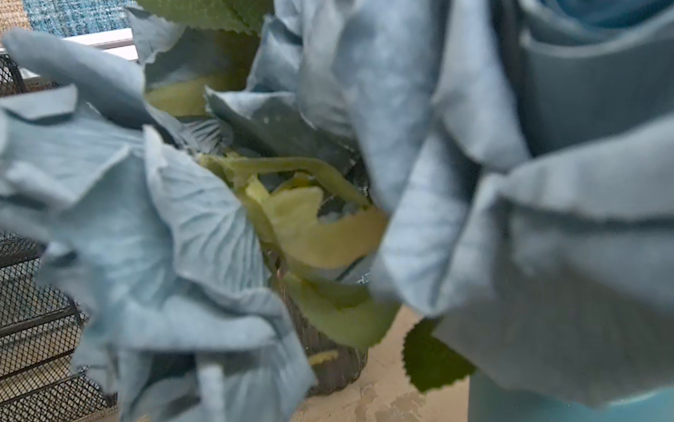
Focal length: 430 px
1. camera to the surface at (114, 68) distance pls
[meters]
0.100
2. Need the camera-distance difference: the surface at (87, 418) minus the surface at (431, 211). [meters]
0.437
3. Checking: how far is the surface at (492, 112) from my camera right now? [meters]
0.051
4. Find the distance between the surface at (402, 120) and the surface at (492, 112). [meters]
0.011
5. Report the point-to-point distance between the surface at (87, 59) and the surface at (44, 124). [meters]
0.024
